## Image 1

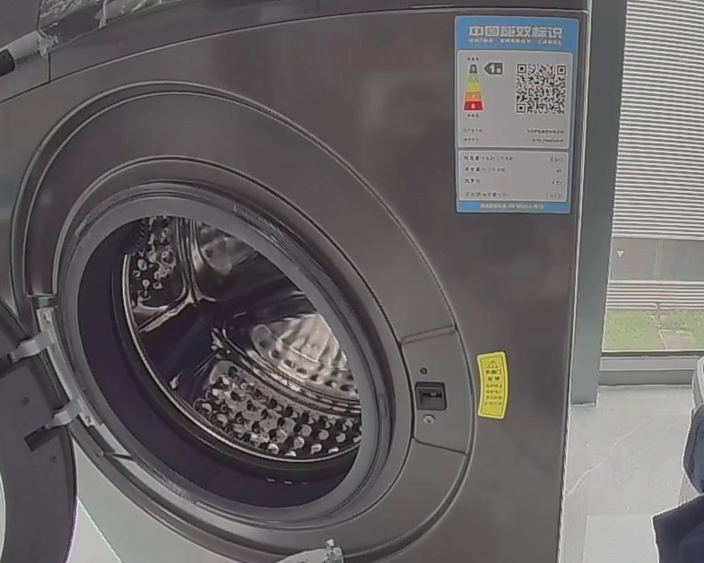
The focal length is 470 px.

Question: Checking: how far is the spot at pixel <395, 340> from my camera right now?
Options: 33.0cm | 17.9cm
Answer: 33.0cm

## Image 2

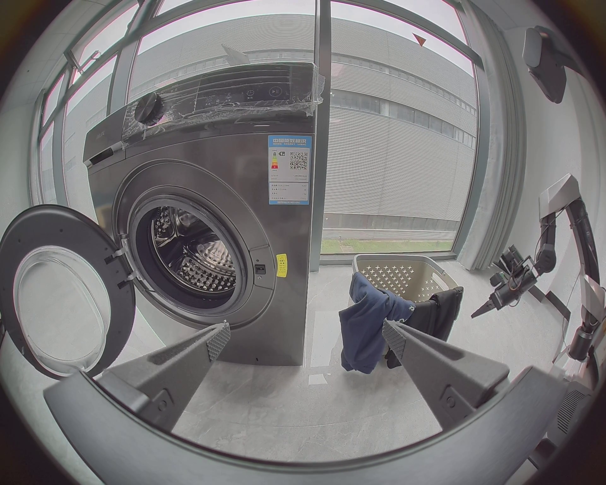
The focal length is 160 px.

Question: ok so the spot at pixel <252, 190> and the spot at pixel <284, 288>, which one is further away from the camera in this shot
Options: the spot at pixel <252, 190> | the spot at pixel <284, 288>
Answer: the spot at pixel <284, 288>

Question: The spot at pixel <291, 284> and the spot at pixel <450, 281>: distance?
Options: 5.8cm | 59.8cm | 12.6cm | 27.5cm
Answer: 59.8cm

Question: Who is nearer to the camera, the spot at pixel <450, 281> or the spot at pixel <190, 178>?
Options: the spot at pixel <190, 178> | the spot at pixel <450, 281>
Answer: the spot at pixel <190, 178>

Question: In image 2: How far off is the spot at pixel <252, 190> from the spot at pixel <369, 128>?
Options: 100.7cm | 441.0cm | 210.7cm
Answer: 100.7cm

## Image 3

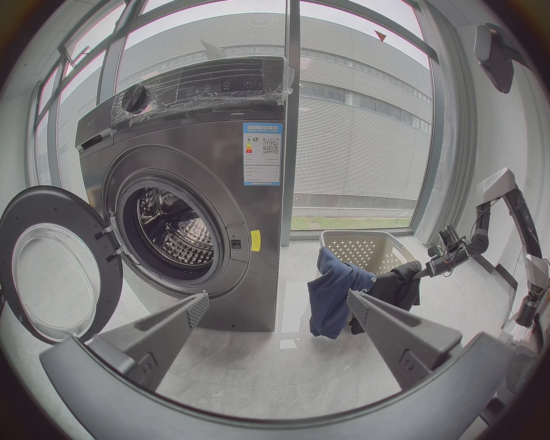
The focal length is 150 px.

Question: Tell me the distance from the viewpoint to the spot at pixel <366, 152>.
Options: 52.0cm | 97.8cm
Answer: 97.8cm

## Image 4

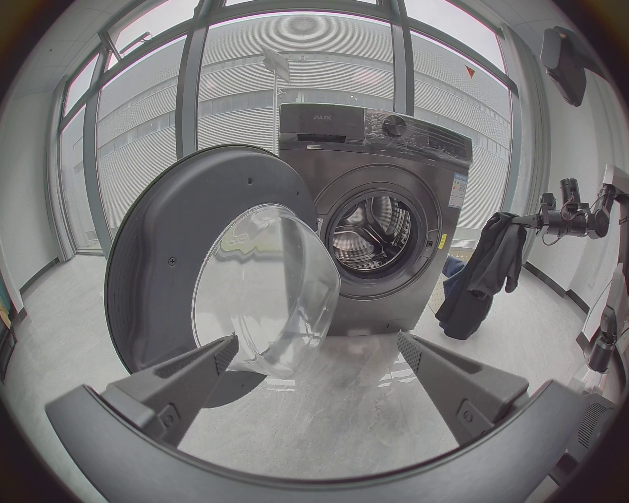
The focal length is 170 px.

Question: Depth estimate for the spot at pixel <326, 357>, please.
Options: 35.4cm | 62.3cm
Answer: 62.3cm

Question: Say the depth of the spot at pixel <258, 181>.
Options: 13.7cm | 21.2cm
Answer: 21.2cm

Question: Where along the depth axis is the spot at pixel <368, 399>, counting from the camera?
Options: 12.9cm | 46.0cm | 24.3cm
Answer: 46.0cm

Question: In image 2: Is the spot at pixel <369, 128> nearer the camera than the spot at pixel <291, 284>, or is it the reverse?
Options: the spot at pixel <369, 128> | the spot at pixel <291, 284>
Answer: the spot at pixel <291, 284>

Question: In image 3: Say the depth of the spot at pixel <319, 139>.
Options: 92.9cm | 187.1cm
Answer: 92.9cm

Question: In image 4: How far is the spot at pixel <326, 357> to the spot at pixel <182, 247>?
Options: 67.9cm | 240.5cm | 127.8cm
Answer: 67.9cm

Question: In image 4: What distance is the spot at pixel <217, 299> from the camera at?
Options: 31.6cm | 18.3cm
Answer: 18.3cm

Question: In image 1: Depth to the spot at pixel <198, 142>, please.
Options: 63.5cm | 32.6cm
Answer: 32.6cm

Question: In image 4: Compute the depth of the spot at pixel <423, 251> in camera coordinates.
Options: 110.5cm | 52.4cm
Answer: 52.4cm

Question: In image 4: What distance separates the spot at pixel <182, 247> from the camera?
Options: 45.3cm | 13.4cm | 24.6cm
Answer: 13.4cm

